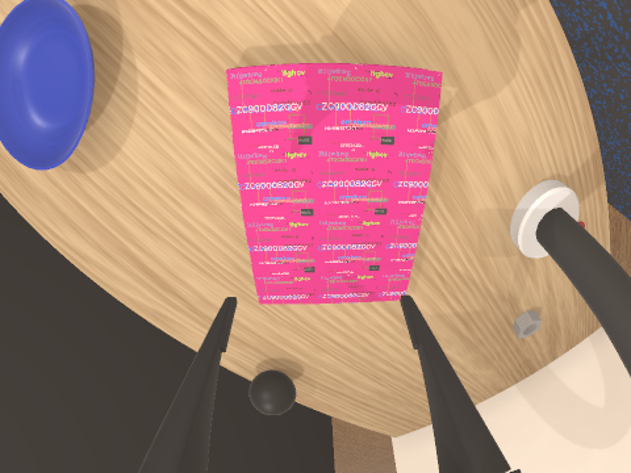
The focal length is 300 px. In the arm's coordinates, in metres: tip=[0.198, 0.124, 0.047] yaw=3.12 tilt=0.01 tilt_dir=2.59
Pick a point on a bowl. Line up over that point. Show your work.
Bowl: pixel (42, 83)
Going straight down, the gripper lands at: (316, 206)
Error right in the image ≈ -0.255 m
Error up in the image ≈ 0.130 m
Image right, in the arm's axes = (cos(yaw), sin(yaw)) = (cos(3.12), sin(3.12)) = (-1.000, 0.022)
Image up, in the arm's axes = (-sin(yaw), cos(yaw)) = (-0.022, -1.000)
Move = error right · image right + error up · image up = -0.255 · (-1.000, 0.022) + 0.130 · (-0.022, -1.000) = (0.252, -0.136) m
Target = tip + move = (0.198, 0.124) + (0.252, -0.136) = (0.450, -0.012) m
Distance to move = √(0.252² + (-0.136)²) = 0.286 m
Lined up to begin with (within 0.02 m)? 0.286 ≥ 0.02, so no
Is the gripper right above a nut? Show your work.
Nut: pixel (526, 321)
Going straight down, the gripper lands at: (316, 206)
Error right in the image ≈ 0.297 m
Error up in the image ≈ -0.187 m
Image right, in the arm's axes = (cos(yaw), sin(yaw)) = (cos(3.12), sin(3.12)) = (-1.000, 0.022)
Image up, in the arm's axes = (-sin(yaw), cos(yaw)) = (-0.022, -1.000)
Move = error right · image right + error up · image up = 0.297 · (-1.000, 0.022) + (-0.187) · (-0.022, -1.000) = (-0.293, 0.194) m
Target = tip + move = (0.198, 0.124) + (-0.293, 0.194) = (-0.095, 0.318) m
Distance to move = √((-0.293)² + 0.194²) = 0.351 m
Lined up (within 0.02 m)? 0.351 ≥ 0.02, so no
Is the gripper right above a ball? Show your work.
Ball: pixel (272, 392)
Going straight down, the gripper lands at: (316, 206)
Error right in the image ≈ -0.059 m
Error up in the image ≈ -0.257 m
Image right, in the arm's axes = (cos(yaw), sin(yaw)) = (cos(3.12), sin(3.12)) = (-1.000, 0.022)
Image up, in the arm's axes = (-sin(yaw), cos(yaw)) = (-0.022, -1.000)
Move = error right · image right + error up · image up = -0.059 · (-1.000, 0.022) + (-0.257) · (-0.022, -1.000) = (0.065, 0.256) m
Target = tip + move = (0.198, 0.124) + (0.065, 0.256) = (0.263, 0.380) m
Distance to move = √(0.065² + 0.256²) = 0.264 m
Lined up (within 0.02 m)? 0.264 ≥ 0.02, so no
